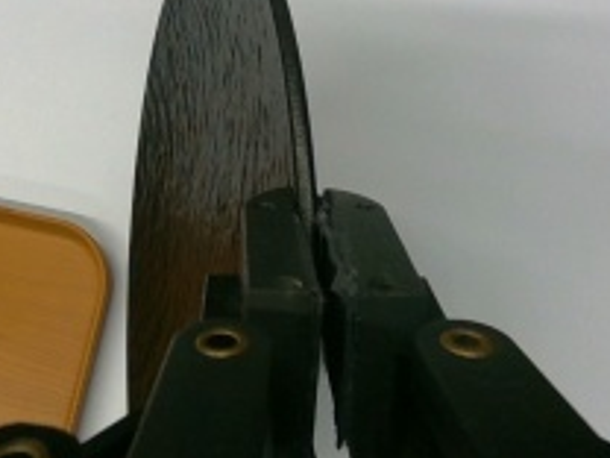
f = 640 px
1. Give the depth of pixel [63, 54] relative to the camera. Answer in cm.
34.9 centimetres.
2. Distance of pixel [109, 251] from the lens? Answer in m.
0.324 metres.
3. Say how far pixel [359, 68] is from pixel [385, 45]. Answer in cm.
1.8 centimetres.
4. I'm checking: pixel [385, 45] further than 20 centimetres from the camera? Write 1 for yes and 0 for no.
1
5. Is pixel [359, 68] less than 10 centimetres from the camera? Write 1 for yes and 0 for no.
0
